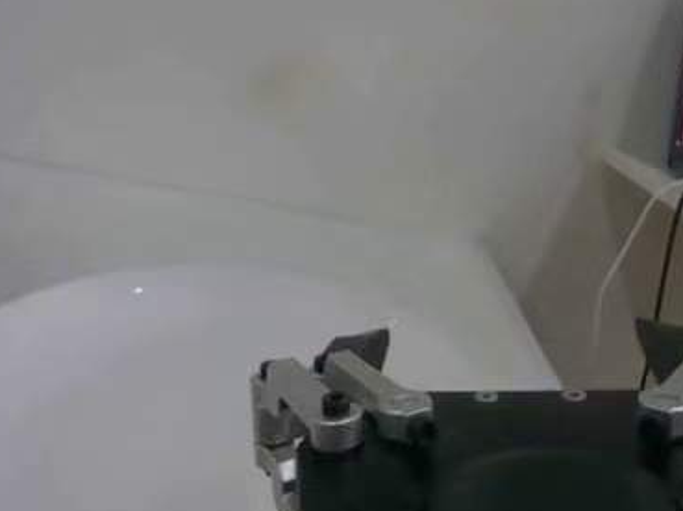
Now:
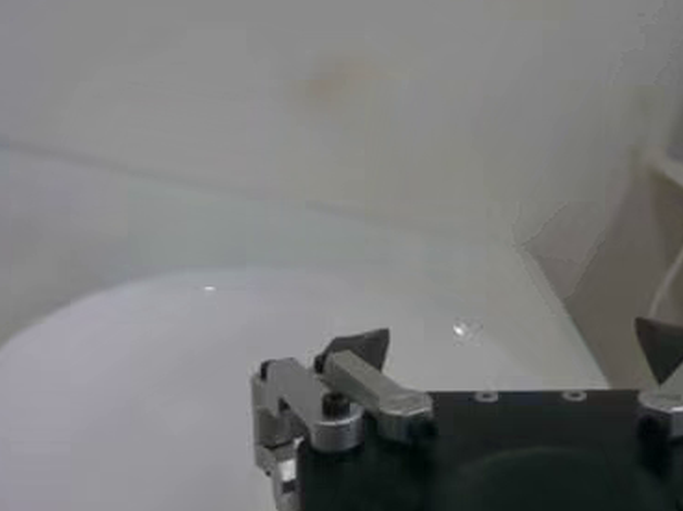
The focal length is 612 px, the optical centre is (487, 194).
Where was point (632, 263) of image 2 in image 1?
[582, 256]
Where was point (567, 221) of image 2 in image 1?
[517, 215]
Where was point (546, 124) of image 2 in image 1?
[495, 119]
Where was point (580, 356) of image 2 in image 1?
[526, 350]
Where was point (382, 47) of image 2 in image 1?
[325, 41]
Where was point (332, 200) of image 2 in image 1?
[277, 198]
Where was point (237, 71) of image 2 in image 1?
[174, 66]
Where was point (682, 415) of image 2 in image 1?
on the gripper
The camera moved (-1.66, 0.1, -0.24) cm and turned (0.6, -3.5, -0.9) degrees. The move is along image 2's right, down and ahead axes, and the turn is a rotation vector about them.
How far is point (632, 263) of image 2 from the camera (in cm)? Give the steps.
In image 1: (582, 256)
Lens distortion: small
Without the rotation = (582, 256) rotated by (-0.6, 3.5, 0.9) degrees = (620, 265)
Parallax in x = 620 - 632 = -12 px
Pixels from centre = 620 - 487 = 133 px
Depth = (focal length · move right - pixels from centre · move ahead) / parallax = (612 · (-1.66) - 133 · (-0.24)) / (-12) = (-1015.92 - (-31.92)) / (-12) = -984 / (-12) = 82.0 cm
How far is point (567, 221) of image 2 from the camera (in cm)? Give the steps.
In image 1: (517, 215)
Lens distortion: small
Without the rotation = (517, 215) rotated by (-0.6, 3.5, 0.9) degrees = (554, 222)
Parallax in x = 554 - 567 = -13 px
Pixels from centre = 554 - 487 = 67 px
Depth = (focal length · move right - pixels from centre · move ahead) / parallax = (612 · (-1.66) - 67 · (-0.24)) / (-13) = (-1015.92 - (-16.08)) / (-13) = -999.84 / (-13) = 76.9 cm
